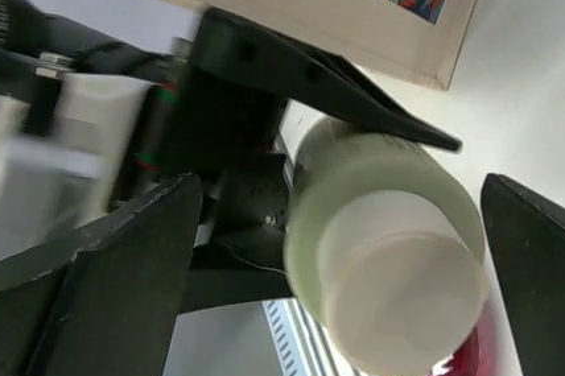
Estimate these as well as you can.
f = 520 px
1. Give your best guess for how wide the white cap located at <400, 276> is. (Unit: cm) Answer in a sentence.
The white cap located at <400, 276> is approximately 4.5 centimetres in width.
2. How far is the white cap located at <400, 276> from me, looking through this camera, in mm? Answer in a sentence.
The white cap located at <400, 276> is at a depth of 142 millimetres.
